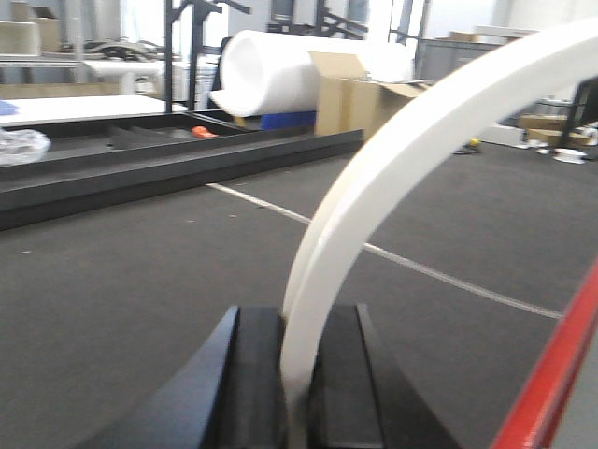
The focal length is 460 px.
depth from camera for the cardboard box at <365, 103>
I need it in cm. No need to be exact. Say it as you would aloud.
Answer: One hundred sixty-four centimetres
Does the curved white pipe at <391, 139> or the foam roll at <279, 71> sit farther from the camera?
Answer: The foam roll
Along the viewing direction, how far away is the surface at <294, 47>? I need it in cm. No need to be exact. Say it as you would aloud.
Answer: One hundred seventy-nine centimetres
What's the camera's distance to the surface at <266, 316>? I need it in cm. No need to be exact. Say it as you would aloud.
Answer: Eleven centimetres
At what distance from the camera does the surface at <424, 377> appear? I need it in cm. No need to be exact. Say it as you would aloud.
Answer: Fifty-nine centimetres
